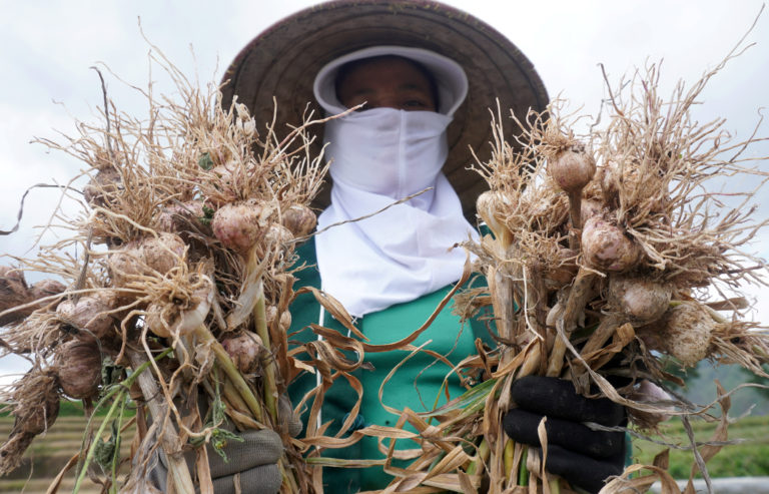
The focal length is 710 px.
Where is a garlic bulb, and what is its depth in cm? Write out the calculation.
Pixel: (180, 315)
Edges: (149, 329), (212, 298)
Span in the image = sqrt((212 - 149)^2 + (329 - 298)^2) = 70 px
Actual span ≈ 5.4 cm
Distance from the camera = focal length * actual span / span in the image = 710 * 5.4 / 70 = 54.8 cm
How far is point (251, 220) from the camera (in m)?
0.567
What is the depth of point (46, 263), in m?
0.607
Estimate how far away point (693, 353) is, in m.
0.579
